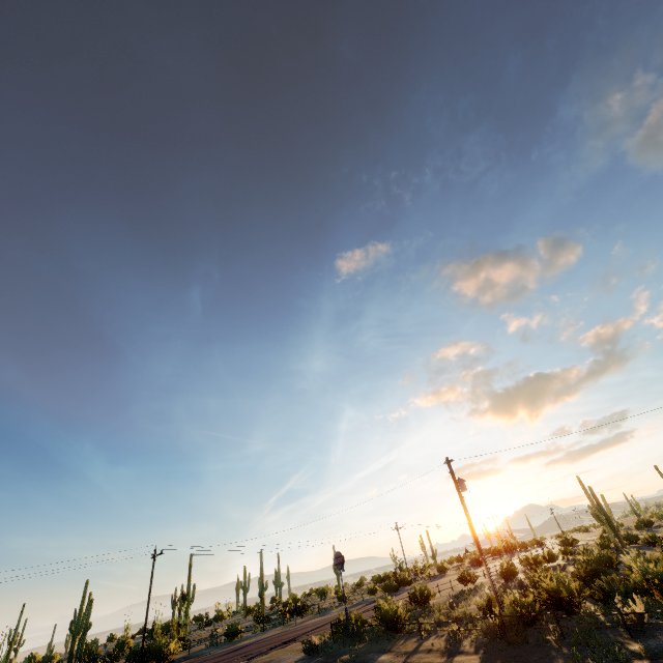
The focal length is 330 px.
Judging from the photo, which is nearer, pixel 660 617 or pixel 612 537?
pixel 660 617

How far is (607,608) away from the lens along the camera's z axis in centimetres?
1619

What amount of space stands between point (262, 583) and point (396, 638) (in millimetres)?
34322

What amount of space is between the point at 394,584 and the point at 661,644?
41.6 m

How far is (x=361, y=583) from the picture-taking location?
76.7 m

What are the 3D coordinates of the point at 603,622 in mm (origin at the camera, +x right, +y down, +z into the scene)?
(12260, 13101, 14945)

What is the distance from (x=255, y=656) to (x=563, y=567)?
31.0 metres

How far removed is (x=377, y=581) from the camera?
6556 cm

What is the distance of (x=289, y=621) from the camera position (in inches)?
1492

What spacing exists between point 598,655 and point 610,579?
914 centimetres

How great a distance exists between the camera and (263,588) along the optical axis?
45750 millimetres

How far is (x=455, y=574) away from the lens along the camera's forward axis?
182 ft

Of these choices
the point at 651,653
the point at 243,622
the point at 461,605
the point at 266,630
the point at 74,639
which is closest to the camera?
the point at 651,653

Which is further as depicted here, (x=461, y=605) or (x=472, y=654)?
(x=461, y=605)

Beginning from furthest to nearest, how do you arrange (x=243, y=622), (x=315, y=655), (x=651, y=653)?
1. (x=243, y=622)
2. (x=315, y=655)
3. (x=651, y=653)

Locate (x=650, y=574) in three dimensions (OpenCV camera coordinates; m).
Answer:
(15.72, 11.99, 16.36)

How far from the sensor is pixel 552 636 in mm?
14469

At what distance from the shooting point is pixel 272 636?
1139 inches

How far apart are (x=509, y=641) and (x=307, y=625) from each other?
24.6m

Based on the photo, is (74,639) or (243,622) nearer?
(74,639)

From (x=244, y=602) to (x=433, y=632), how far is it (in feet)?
163

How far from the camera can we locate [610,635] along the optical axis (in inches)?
521

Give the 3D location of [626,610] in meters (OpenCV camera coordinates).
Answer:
(12.09, 11.45, 13.59)
